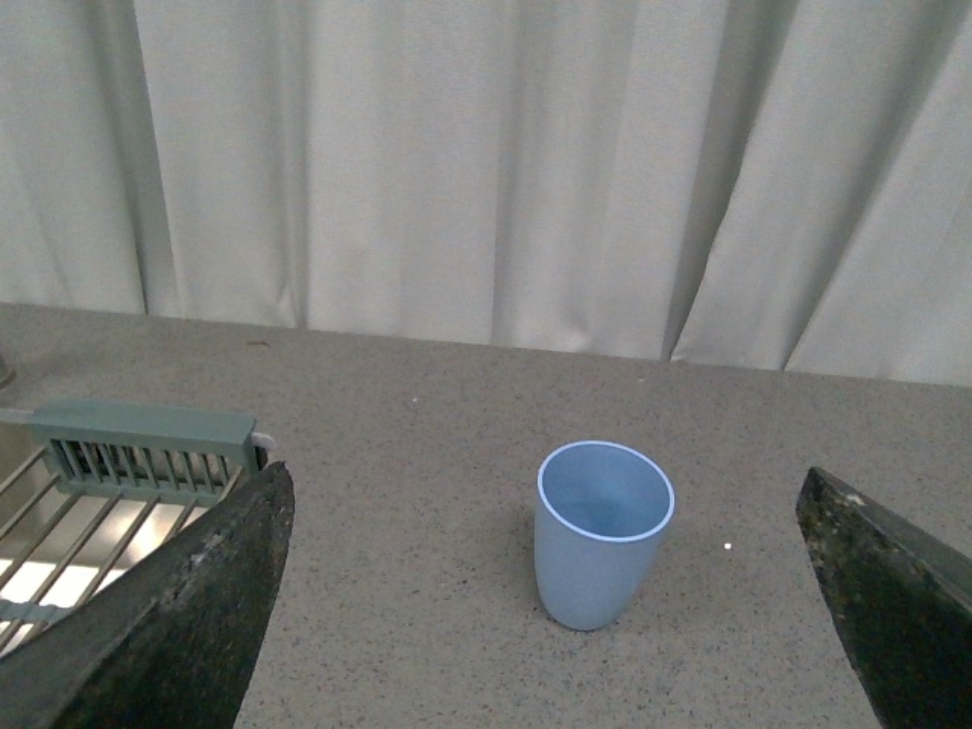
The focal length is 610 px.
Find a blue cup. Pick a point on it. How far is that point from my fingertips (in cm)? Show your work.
Where the fingertips would meet: pixel (538, 501), depth ≈ 10.2 cm
Blue cup: pixel (605, 500), depth ≈ 39.5 cm
Forward = object depth - fingertip depth = 39.5 - 10.2 = 29.3 cm
Right of the fingertips ≈ 6.9 cm
Down from the fingertips ≈ 6.1 cm
Total distance = √(forward² + right² + down²) = √(29.3² + 6.9² + 6.1²) = 30.7 cm
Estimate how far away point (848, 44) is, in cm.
48.9
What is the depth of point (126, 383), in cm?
57.3
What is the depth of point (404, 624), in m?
0.38
